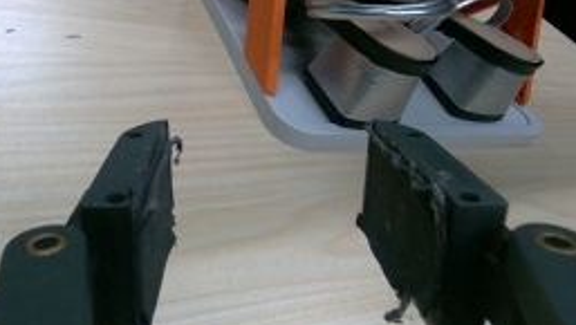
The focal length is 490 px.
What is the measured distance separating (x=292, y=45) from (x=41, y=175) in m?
0.20

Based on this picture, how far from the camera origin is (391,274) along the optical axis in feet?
0.32

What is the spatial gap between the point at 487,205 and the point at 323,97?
0.22m

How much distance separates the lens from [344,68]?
27.8 centimetres

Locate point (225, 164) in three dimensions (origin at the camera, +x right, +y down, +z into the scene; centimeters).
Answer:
(-3.2, 0.1, 24.4)

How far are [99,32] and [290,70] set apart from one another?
0.12 m

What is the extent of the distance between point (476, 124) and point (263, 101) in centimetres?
16.6

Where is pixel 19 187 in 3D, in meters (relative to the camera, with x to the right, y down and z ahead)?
(-0.108, 0.010, 0.185)

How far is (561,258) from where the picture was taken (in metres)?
0.07

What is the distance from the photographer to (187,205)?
0.708 ft

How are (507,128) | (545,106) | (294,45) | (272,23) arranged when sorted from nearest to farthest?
(272,23)
(294,45)
(507,128)
(545,106)

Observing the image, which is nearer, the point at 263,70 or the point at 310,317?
the point at 310,317

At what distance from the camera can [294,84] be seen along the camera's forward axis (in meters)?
0.30

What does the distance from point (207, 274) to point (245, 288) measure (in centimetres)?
1.7

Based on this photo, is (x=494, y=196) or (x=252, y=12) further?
(x=252, y=12)

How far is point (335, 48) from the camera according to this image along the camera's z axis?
0.924 feet

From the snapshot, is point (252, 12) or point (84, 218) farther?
point (252, 12)

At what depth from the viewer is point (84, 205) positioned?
69mm

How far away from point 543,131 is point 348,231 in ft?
0.74

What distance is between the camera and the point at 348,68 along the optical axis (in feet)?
0.90

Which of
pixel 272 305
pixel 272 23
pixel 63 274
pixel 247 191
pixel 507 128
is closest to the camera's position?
pixel 63 274

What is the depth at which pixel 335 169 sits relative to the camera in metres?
0.28

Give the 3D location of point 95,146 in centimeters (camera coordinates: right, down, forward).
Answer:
(-8.9, -0.7, 21.5)
